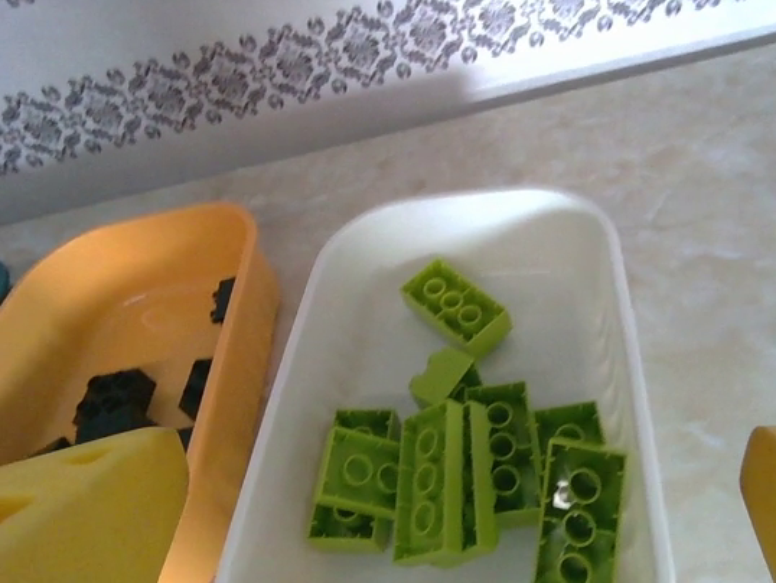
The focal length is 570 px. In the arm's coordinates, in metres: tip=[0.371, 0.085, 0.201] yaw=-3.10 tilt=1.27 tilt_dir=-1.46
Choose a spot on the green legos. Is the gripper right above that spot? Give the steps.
Green legos: pixel (455, 455)
Spot straight below the gripper: below the image
Gap right in the image: about -0.034 m
Gap up in the image: about 0.070 m
Image right, in the arm's axes = (cos(yaw), sin(yaw)) = (cos(-3.10), sin(-3.10)) = (-0.999, -0.042)
Image up, in the arm's axes = (-sin(yaw), cos(yaw)) = (0.042, -0.999)
Move = gap right * image right + gap up * image up = -0.034 * (-0.999, -0.042) + 0.070 * (0.042, -0.999) = (0.037, -0.069) m
Target = tip + move = (0.371, 0.085) + (0.037, -0.069) = (0.408, 0.016) m
Length of the move = sqrt(0.037^2 + (-0.069)^2) = 0.078 m
Lined up (within 0.02 m)? 0.078 >= 0.02, so no
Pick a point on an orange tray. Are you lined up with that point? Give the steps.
Orange tray: pixel (260, 280)
Spot straight below the gripper: below the image
Gap right in the image: about -0.156 m
Gap up in the image: about 0.194 m
Image right, in the arm's axes = (cos(yaw), sin(yaw)) = (cos(-3.10), sin(-3.10)) = (-0.999, -0.042)
Image up, in the arm's axes = (-sin(yaw), cos(yaw)) = (0.042, -0.999)
Move = gap right * image right + gap up * image up = -0.156 * (-0.999, -0.042) + 0.194 * (0.042, -0.999) = (0.164, -0.187) m
Target = tip + move = (0.371, 0.085) + (0.164, -0.187) = (0.535, -0.102) m
Length of the move = sqrt(0.164^2 + (-0.187)^2) = 0.249 m
Lined up (within 0.02 m)? 0.249 >= 0.02, so no
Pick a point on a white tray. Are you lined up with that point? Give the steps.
White tray: pixel (570, 309)
Spot straight below the gripper: below the image
Gap right in the image: about 0.026 m
Gap up in the image: about 0.171 m
Image right, in the arm's axes = (cos(yaw), sin(yaw)) = (cos(-3.10), sin(-3.10)) = (-0.999, -0.042)
Image up, in the arm's axes = (-sin(yaw), cos(yaw)) = (0.042, -0.999)
Move = gap right * image right + gap up * image up = 0.026 * (-0.999, -0.042) + 0.171 * (0.042, -0.999) = (-0.019, -0.172) m
Target = tip + move = (0.371, 0.085) + (-0.019, -0.172) = (0.352, -0.087) m
Length of the move = sqrt((-0.019)^2 + (-0.172)^2) = 0.173 m
Lined up (within 0.02 m)? 0.173 >= 0.02, so no
